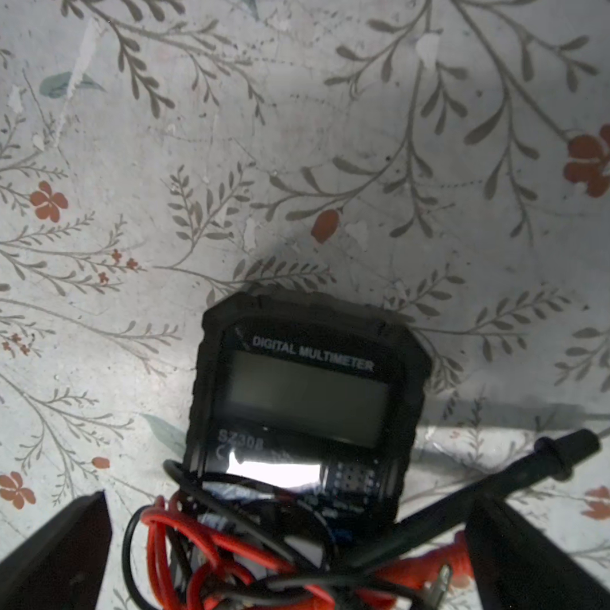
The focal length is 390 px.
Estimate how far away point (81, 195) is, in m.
0.15
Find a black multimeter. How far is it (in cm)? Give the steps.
Location: (314, 370)
Edge pixels: (193, 386), (413, 440)
Apparent span = sqrt((413 - 193)^2 + (440 - 386)^2) = 227 px
Actual span: about 6.8 cm
Distance = focal length * actual span / apparent span = 390 * 6.8 / 227 = 11.7 cm
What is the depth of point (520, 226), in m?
0.12
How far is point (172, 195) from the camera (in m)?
0.14
